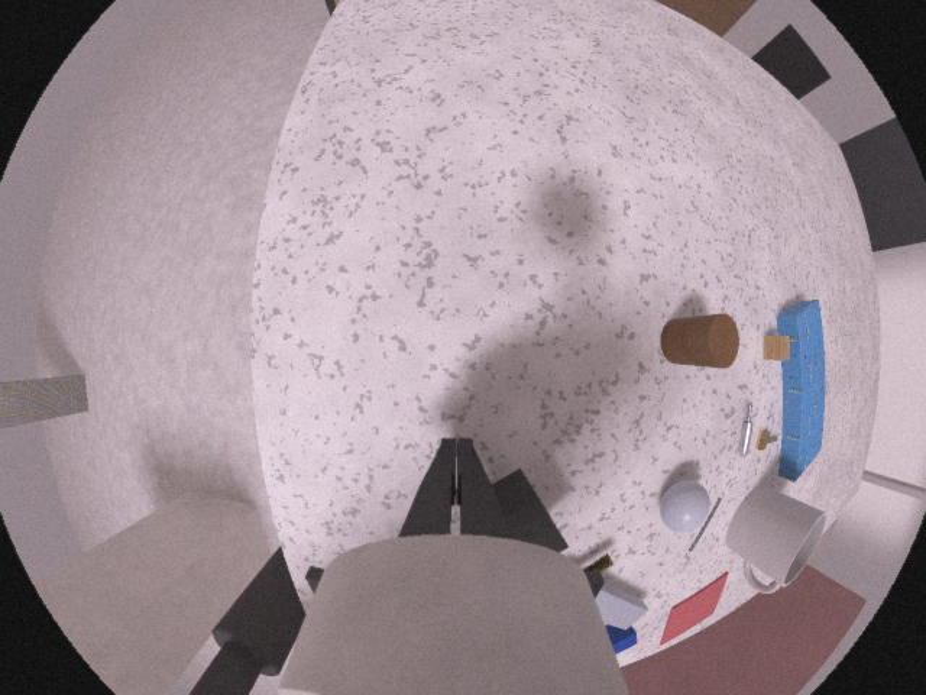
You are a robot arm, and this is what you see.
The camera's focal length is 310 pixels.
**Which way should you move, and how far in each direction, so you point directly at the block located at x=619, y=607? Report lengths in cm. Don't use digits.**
Thirteen centimetres to the right and fifteen centimetres down.

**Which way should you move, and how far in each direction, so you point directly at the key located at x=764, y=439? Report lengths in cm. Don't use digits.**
Twenty-nine centimetres to the right and four centimetres down.

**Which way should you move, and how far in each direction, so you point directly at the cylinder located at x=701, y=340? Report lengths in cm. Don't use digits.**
Fourteen centimetres to the right and six centimetres up.

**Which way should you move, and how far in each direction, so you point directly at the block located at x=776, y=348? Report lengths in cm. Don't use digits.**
Twenty-eight centimetres to the right and five centimetres up.

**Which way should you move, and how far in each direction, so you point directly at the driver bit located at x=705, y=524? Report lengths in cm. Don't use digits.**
Twenty-two centimetres to the right and eleven centimetres down.

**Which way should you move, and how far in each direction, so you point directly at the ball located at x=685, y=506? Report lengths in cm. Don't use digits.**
Fifteen centimetres to the right and five centimetres down.

